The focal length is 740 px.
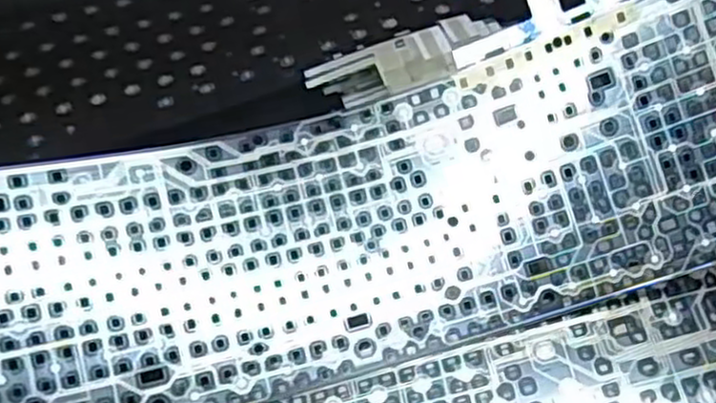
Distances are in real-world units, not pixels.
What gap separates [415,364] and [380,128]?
0.363 feet

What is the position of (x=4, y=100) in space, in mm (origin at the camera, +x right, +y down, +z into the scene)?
(-195, -54, 483)

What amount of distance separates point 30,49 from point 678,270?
0.407 meters

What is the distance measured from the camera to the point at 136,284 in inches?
13.16

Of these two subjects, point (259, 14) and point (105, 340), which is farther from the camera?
point (259, 14)

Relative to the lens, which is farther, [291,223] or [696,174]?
[291,223]

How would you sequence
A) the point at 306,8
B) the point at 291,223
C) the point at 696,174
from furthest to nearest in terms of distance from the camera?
the point at 306,8 → the point at 291,223 → the point at 696,174

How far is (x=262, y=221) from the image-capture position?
34.5 cm

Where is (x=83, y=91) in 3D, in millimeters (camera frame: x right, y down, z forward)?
(-152, -60, 477)

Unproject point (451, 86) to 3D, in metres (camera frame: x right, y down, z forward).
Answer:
(0.045, -0.053, 0.348)

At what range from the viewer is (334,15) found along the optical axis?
474 mm

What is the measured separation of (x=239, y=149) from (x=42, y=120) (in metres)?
0.163

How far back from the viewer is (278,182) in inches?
13.82

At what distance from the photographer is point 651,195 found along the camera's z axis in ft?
1.010

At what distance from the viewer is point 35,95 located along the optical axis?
1.577ft

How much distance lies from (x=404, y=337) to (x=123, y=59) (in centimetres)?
27.0

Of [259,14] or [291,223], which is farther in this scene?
[259,14]

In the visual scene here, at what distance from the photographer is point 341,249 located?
1.102ft

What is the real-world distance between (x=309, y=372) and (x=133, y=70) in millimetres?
245

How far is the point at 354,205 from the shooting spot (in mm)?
342

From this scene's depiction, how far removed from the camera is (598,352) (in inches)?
11.67

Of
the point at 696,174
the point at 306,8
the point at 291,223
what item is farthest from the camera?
the point at 306,8
